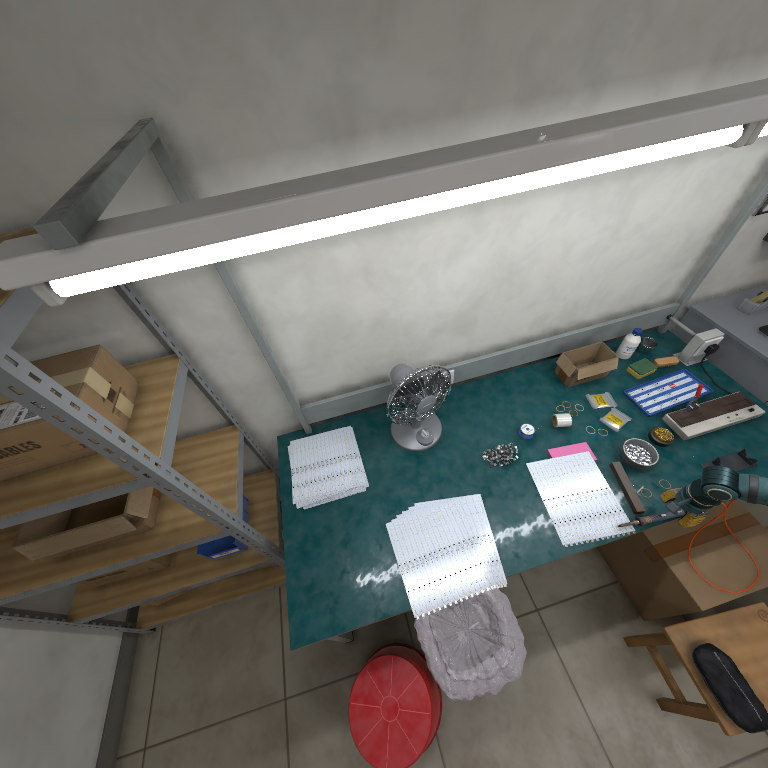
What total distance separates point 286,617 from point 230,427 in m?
1.050

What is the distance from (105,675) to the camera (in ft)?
4.731

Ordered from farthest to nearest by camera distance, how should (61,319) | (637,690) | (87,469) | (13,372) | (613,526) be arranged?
1. (637,690)
2. (613,526)
3. (61,319)
4. (87,469)
5. (13,372)

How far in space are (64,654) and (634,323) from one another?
2726mm

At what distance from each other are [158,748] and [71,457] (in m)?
1.508

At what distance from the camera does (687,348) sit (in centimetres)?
141.5

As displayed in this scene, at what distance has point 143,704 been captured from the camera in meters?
1.483

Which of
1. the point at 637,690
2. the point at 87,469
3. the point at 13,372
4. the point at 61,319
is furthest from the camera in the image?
the point at 637,690

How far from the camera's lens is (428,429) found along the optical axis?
4.359ft

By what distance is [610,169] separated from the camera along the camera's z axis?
444 millimetres

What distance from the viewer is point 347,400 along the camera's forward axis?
1.330 m

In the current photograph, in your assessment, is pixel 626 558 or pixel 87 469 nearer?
pixel 87 469

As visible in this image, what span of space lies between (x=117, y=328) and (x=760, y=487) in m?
1.682

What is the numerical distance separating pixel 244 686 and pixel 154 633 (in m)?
0.558

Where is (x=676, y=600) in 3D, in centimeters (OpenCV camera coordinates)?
(112.4, 83.2, 126.7)

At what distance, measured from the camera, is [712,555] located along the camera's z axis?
4.150 ft

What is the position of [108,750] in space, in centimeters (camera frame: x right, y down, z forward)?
(-113.3, 150.7, 135.6)

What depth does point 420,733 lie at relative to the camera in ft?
3.432

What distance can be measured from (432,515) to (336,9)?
50.34 inches

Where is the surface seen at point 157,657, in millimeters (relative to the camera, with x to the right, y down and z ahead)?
(-1090, 1317, 1588)

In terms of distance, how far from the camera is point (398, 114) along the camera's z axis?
28.73 inches

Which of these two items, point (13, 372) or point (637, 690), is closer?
point (13, 372)

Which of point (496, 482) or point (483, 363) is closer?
point (496, 482)
